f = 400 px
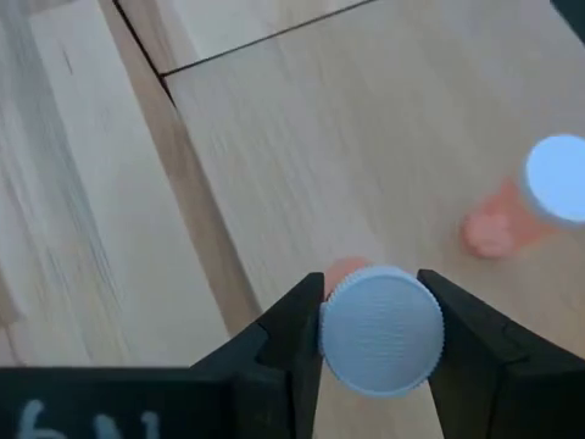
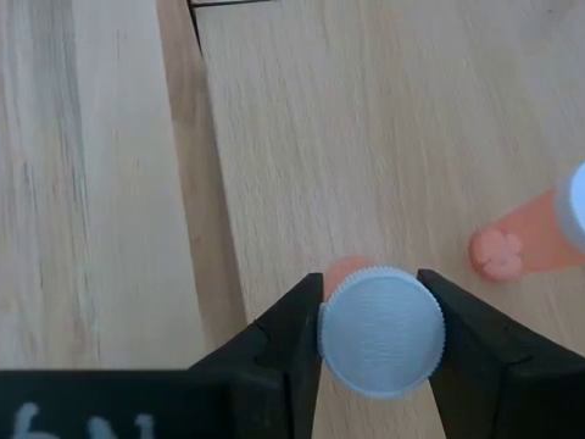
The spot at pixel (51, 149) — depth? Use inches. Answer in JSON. {"answer_in": 8.1}
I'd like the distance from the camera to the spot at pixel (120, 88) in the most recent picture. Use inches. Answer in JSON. {"answer_in": 8.5}
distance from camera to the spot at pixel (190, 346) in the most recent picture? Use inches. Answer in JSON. {"answer_in": 7.1}
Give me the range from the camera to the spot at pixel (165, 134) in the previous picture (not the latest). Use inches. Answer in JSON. {"answer_in": 9.3}
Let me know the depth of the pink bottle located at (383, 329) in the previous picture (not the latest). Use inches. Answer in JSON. {"answer_in": 3.2}
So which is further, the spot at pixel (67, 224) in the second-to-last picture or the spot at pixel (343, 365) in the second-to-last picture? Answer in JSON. {"answer": "spot at pixel (67, 224) in the second-to-last picture"}
